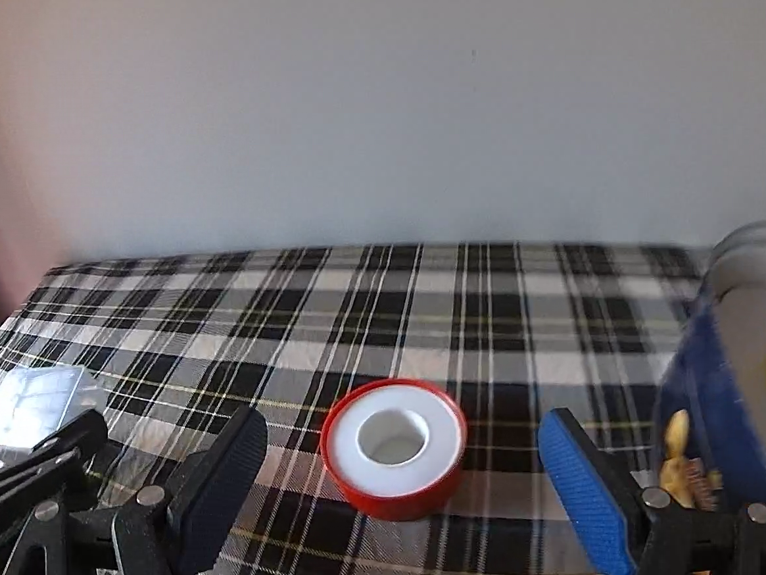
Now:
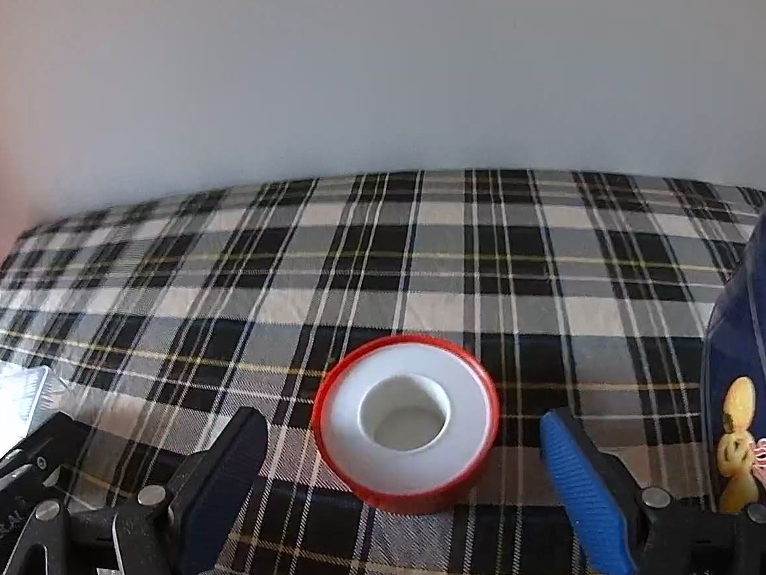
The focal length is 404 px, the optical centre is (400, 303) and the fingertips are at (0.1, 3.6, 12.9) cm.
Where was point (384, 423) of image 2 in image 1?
[377, 447]
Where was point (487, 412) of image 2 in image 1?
[458, 436]
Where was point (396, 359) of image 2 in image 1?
[389, 397]
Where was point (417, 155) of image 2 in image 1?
[417, 230]
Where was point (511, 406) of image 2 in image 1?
[482, 439]
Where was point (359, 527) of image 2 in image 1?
[352, 529]
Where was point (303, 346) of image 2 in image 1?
[314, 388]
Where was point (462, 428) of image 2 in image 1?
[437, 448]
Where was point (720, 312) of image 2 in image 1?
[674, 360]
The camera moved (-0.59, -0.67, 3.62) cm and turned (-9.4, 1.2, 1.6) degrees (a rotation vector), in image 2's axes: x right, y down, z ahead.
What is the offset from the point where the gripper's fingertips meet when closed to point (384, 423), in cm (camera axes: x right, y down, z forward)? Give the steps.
In image 1: (377, 447)
Lens distortion: too large to triangulate
Depth by eye ≈ 11.8 cm
Right of the camera = (x - centre x) · depth / focal length = (384 - 400) · 11.8 / 404 = -0.5 cm
Down from the camera = (y - centre y) · depth / focal length = (423 - 303) · 11.8 / 404 = 3.5 cm
Offset = (right, down, depth) - fingertips = (-0.5, 3.5, 11.8) - (0.1, 3.6, 12.9) = (-0.6, -0.1, -1.1) cm
Would closing now pinch that exact spot? yes
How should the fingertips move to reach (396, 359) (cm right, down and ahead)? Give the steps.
In image 1: (389, 397)
Lens distortion: small
Corrected for the turn = (389, 397) rotated by (9.4, -1.2, -1.6) degrees = (383, 330)
Parallax in y = 330 - 359 = -29 px
Pixels from centre = 330 - 303 = 27 px
Depth = (focal length · move down - pixels from centre · move ahead) / parallax = (404 · (-0.67) - 27 · 3.62) / (-29) = (-270.68 - 97.74) / (-29) = -368.42 / (-29) = 12.7 cm
Right of the camera = (x - centre x) · depth / focal length = (396 - 400) · 12.7 / 404 = -0.1 cm
Down from the camera = (y - centre y) · depth / focal length = (359 - 303) · 12.7 / 404 = 1.8 cm
Offset = (right, down, depth) - fingertips = (-0.1, 1.8, 12.7) - (0.1, 3.6, 12.9) = (-0.2, -1.8, -0.2) cm
Would closing now pinch that exact spot? no
